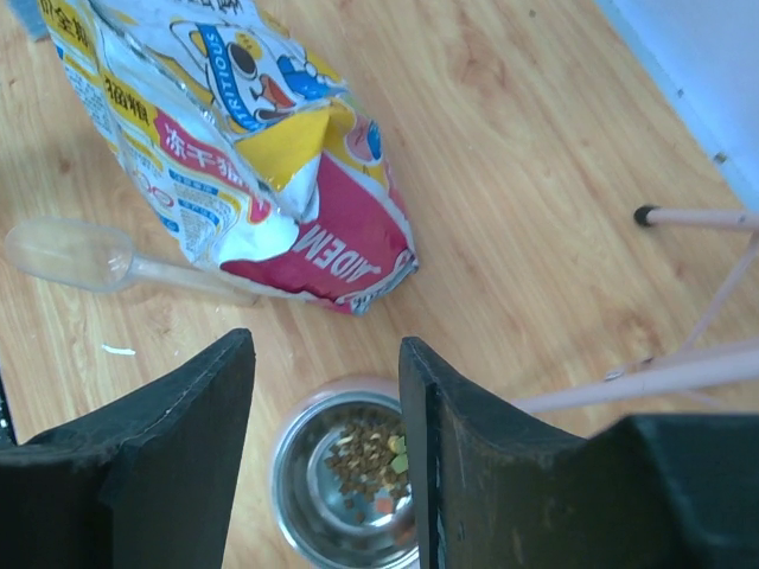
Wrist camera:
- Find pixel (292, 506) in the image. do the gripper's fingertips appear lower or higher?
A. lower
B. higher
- B
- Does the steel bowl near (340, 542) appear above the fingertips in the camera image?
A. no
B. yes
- A
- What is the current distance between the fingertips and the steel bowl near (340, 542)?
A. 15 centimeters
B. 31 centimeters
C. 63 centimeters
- B
